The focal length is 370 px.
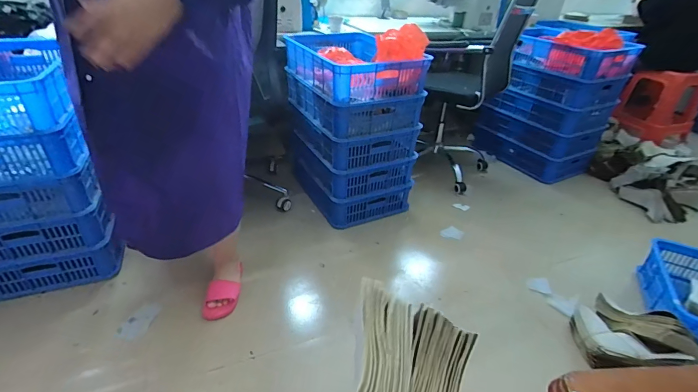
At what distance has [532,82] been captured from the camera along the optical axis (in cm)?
198.6

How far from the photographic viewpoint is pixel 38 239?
1.144m

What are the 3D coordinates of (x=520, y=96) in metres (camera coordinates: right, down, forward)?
(0.962, -0.562, 2.058)

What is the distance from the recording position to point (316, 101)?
147.3cm

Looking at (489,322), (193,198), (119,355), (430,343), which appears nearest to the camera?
(430,343)

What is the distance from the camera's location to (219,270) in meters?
1.246

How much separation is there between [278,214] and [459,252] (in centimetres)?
81.7

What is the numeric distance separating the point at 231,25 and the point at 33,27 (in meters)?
1.202

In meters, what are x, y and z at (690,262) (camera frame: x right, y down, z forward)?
(1.340, 0.263, 1.434)

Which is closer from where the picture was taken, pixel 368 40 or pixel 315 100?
pixel 315 100

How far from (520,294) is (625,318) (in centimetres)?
32.0

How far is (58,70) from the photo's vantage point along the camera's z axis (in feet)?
3.397

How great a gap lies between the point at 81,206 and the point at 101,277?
0.277 metres

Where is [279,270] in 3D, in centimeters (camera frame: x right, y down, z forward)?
(-26.3, 28.2, 138.7)

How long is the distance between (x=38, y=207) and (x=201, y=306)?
0.564 meters

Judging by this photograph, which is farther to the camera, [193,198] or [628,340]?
[628,340]

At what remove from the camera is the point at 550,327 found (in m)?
1.236

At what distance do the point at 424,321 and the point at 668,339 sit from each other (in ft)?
3.321

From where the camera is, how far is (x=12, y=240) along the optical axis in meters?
1.113

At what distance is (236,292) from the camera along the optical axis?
1.223 metres

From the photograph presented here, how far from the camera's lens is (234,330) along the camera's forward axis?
1.132 metres

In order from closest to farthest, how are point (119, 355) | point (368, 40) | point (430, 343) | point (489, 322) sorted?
1. point (430, 343)
2. point (119, 355)
3. point (489, 322)
4. point (368, 40)
